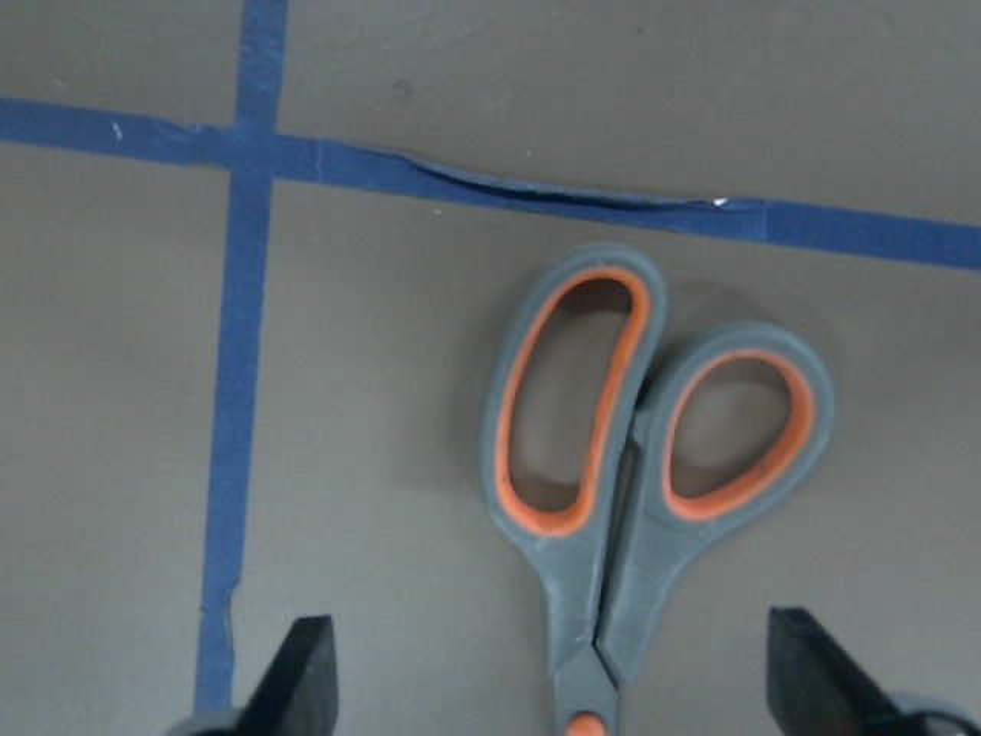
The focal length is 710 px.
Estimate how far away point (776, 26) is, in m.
0.157
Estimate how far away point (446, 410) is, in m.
0.173
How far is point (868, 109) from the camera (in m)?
0.159
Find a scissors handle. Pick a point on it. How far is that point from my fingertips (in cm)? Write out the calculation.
Where the fingertips would meet: pixel (546, 627), depth ≈ 16.0 cm
Scissors handle: pixel (563, 543), depth ≈ 16.9 cm
Forward = object depth - fingertip depth = 16.9 - 16.0 = 0.9 cm
Right of the fingertips ≈ 0.5 cm
Down from the fingertips ≈ -1.7 cm
Total distance = √(forward² + right² + down²) = √(0.9² + 0.5² + (-1.7)²) = 2.0 cm
